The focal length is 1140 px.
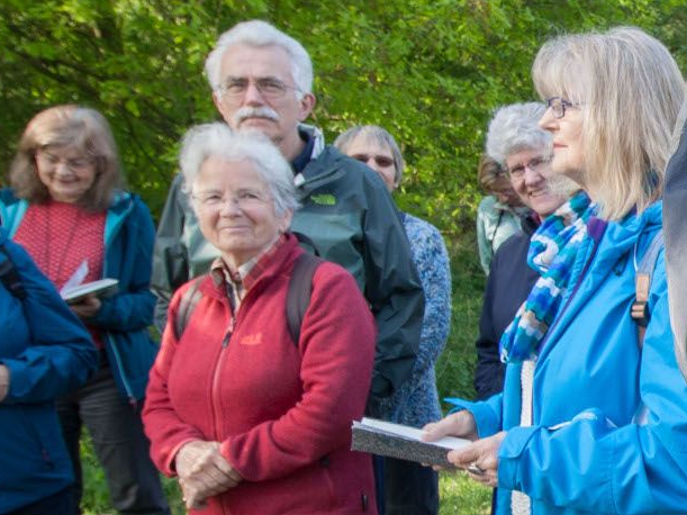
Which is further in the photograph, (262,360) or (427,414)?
(427,414)

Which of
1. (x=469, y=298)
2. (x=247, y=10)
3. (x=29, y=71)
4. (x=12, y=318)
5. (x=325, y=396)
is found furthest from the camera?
(x=469, y=298)

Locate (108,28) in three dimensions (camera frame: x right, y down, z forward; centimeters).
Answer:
(-142, -140, 713)

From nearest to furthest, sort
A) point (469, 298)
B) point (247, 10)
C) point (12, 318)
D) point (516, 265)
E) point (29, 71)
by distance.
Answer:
1. point (12, 318)
2. point (516, 265)
3. point (247, 10)
4. point (29, 71)
5. point (469, 298)

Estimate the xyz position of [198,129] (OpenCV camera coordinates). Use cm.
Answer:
(-46, -41, 371)

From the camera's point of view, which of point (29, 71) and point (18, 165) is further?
point (29, 71)

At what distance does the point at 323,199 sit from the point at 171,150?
2.86m

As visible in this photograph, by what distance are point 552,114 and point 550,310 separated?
47cm

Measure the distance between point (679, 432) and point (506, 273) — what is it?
250cm

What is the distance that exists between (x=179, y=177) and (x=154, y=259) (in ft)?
1.34

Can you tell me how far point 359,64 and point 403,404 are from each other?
261cm

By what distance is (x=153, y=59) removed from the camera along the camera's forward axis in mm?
7075

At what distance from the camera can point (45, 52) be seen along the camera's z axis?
6.74 m

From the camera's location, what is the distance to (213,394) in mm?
3236

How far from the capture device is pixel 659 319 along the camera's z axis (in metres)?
2.21

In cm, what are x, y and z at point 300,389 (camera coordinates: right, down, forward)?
(-12, 37, 322)

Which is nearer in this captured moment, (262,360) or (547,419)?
(547,419)

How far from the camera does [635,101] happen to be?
248cm

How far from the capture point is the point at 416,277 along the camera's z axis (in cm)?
411

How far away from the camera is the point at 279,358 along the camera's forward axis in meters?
3.19

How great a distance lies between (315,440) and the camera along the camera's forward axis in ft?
10.2

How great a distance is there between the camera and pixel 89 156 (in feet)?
16.2

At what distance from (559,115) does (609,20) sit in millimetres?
7191
